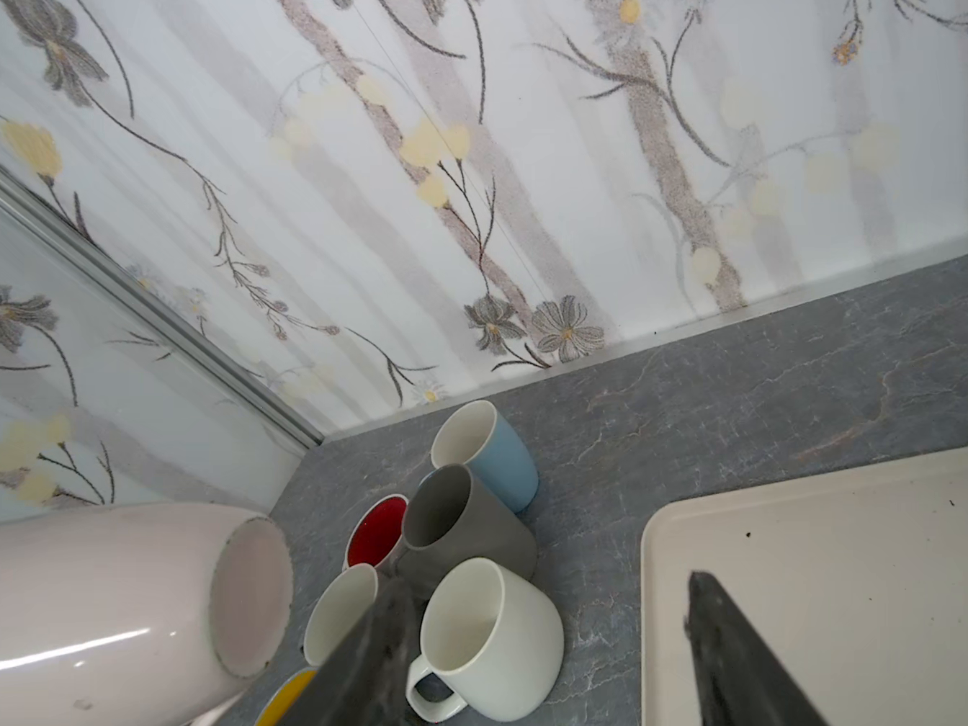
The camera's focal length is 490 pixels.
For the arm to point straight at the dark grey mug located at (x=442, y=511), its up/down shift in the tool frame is 27.7 cm down.
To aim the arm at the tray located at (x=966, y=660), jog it 24.1 cm right and 19.8 cm down.
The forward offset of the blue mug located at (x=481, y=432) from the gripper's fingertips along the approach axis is 36.4 cm.
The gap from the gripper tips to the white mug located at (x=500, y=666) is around 32.2 cm.
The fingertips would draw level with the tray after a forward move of 10.4 cm.
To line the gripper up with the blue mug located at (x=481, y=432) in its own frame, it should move 6.7 cm left and 24.6 cm down.
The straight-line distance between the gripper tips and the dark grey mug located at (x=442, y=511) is 41.2 cm.
